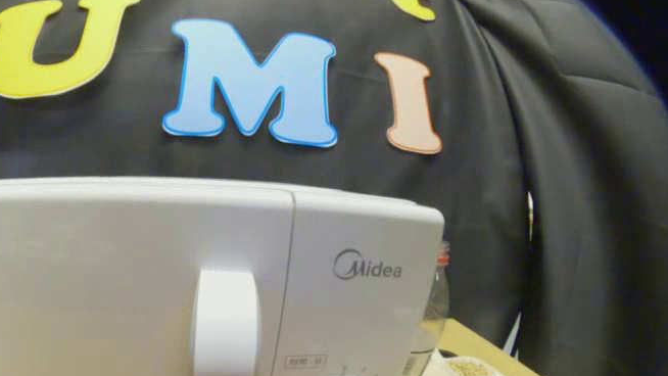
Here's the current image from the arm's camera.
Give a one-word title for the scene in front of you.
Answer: Microwave
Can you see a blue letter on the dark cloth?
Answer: Yes, there is a blue letter on the dark cloth.
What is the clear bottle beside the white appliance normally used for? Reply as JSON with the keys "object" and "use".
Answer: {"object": "bottle", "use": "holding drinks or other liquids"}
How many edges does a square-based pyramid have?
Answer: Eight edges
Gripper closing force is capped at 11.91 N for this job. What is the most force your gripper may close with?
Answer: 11.91 N
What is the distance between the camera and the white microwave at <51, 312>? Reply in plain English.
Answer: It's about 8.4 cm away.
